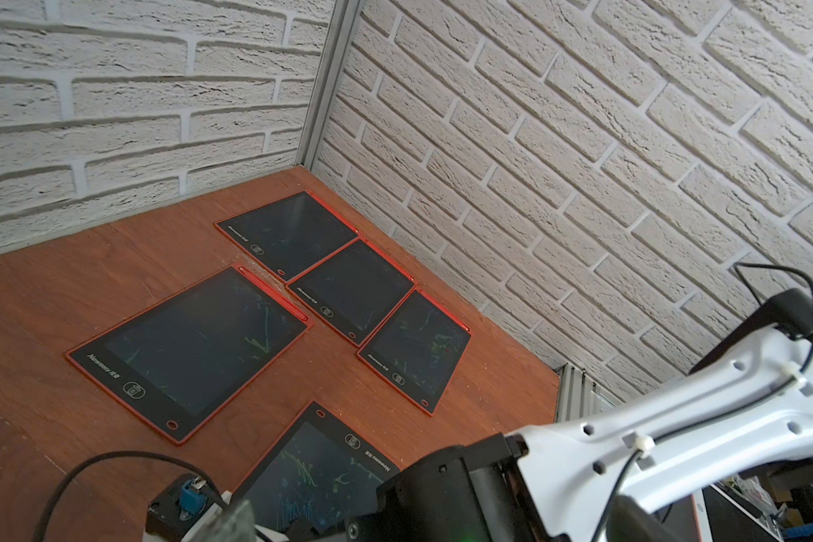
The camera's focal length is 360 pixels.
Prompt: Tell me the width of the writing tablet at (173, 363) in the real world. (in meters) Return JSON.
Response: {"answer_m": 0.144}

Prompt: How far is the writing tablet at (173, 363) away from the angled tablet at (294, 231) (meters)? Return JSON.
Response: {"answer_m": 0.289}

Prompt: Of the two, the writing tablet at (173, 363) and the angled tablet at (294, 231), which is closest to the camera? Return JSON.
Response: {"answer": "writing tablet"}

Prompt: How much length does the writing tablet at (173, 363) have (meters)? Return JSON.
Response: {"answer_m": 0.212}

